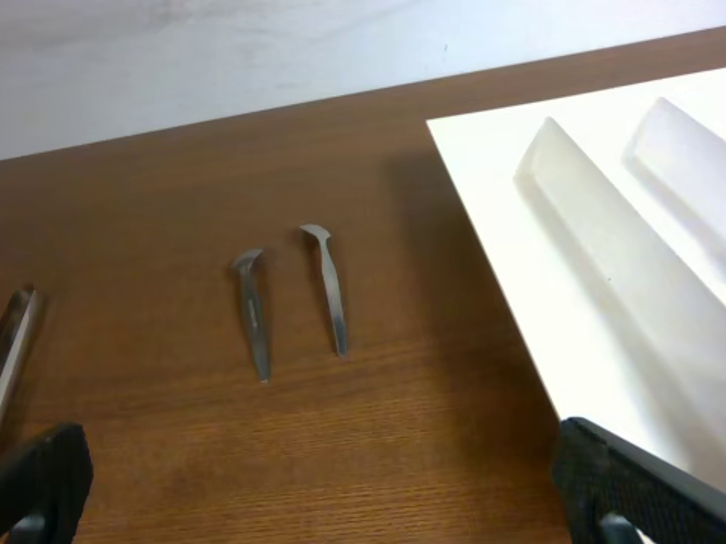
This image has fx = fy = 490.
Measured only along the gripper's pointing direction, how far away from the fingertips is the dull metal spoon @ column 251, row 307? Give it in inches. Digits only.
8.7
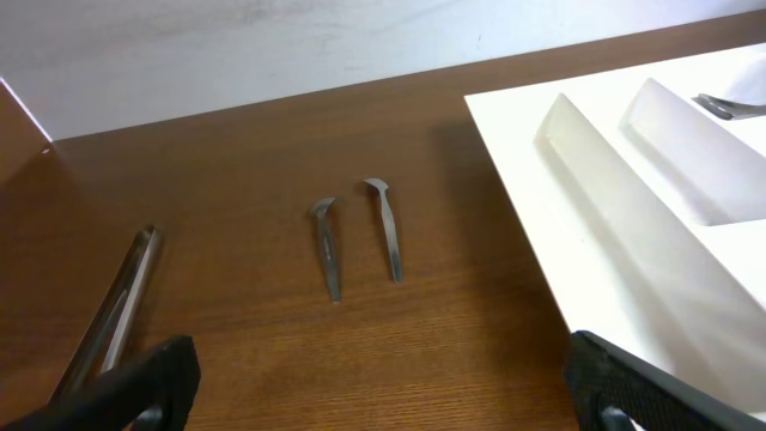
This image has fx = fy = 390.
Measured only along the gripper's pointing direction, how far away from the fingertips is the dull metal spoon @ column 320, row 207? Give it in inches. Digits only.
10.6
